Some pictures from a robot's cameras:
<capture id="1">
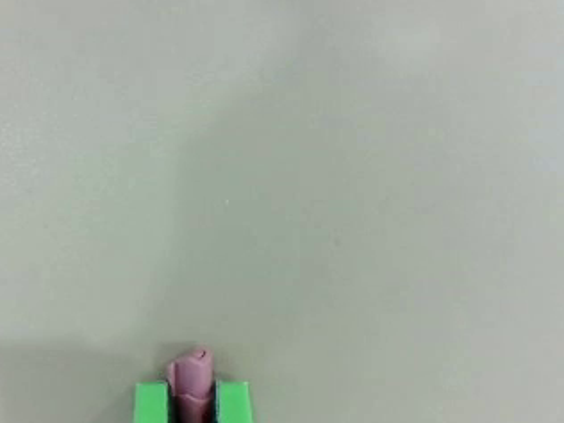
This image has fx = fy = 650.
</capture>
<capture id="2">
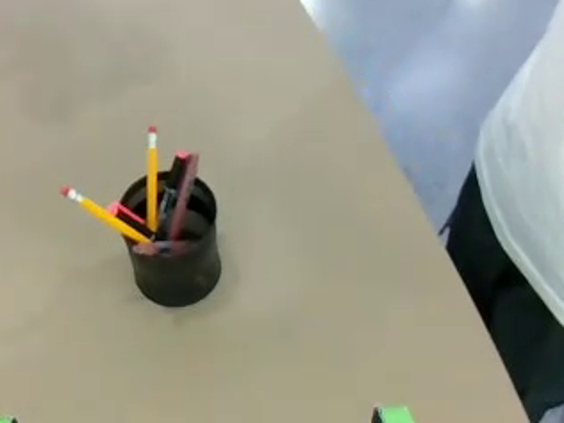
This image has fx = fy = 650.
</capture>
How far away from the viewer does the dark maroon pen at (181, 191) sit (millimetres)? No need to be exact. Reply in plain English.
The depth is 515 millimeters.
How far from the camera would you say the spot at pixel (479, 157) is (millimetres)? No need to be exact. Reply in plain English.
814 millimeters or so.
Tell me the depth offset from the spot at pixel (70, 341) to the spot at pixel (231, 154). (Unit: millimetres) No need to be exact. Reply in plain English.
Around 123 millimeters, I think.
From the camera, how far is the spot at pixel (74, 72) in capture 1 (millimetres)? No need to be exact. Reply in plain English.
128 millimeters from the camera.
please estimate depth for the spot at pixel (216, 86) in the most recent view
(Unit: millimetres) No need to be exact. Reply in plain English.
Looks like 731 millimeters.
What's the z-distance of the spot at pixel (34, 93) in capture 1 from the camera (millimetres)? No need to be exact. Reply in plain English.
I'd estimate 128 millimeters.
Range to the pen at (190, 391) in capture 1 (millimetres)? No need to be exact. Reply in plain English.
It's about 149 millimeters away.
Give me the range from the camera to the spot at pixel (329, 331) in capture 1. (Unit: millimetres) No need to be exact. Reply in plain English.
158 millimeters or so.
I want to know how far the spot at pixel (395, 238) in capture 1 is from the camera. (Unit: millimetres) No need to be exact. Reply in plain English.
154 millimeters.
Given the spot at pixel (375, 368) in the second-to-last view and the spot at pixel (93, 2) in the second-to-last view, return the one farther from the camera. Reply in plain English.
It would be the spot at pixel (375, 368) in the second-to-last view.
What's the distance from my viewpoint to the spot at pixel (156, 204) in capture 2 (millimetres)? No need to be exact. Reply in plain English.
527 millimeters from the camera.
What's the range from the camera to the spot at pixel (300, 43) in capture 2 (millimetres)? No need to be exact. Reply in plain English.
774 millimeters.
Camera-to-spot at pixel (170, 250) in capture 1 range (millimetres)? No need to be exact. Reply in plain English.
I'd estimate 144 millimeters.
